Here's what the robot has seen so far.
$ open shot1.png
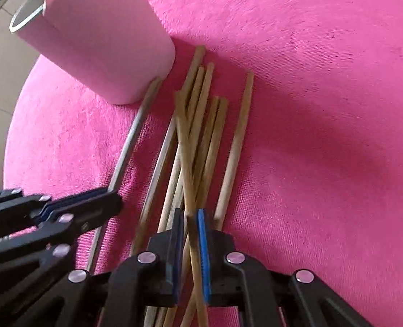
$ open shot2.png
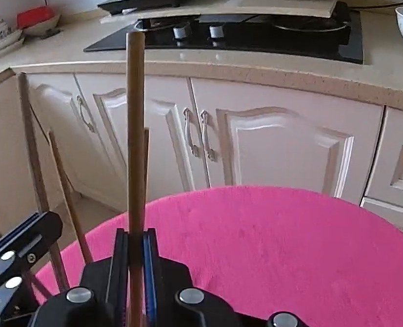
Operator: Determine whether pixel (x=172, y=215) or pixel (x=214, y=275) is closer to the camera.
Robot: pixel (x=214, y=275)
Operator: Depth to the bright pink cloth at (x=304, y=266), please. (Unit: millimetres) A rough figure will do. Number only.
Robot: 308
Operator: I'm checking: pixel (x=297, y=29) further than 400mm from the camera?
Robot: yep
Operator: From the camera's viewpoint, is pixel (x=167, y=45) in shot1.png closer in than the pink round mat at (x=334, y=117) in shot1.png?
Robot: nope
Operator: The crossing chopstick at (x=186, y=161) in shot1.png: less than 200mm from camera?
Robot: yep
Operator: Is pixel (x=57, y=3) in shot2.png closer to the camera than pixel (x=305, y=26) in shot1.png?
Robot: nope
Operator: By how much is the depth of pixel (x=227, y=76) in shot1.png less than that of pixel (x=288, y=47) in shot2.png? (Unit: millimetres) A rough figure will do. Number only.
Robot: 406
